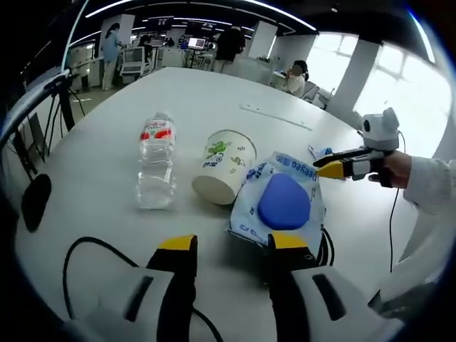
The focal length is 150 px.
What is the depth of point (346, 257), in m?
0.165
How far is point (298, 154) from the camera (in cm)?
33.9
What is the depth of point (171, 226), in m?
0.151
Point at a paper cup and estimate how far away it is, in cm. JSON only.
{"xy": [230, 153], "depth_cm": 17.2}
